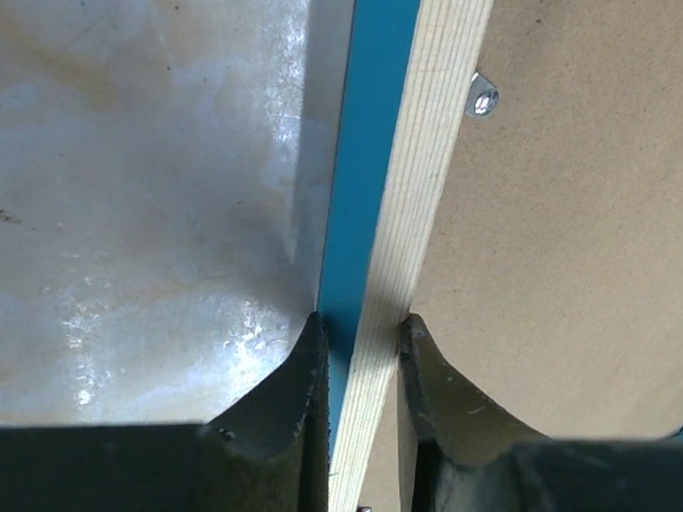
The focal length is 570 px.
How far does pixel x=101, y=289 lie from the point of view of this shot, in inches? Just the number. 4.6
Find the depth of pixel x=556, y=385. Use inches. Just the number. 9.7
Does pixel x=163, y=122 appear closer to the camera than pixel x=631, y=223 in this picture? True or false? True
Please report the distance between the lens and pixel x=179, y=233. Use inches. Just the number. 4.6
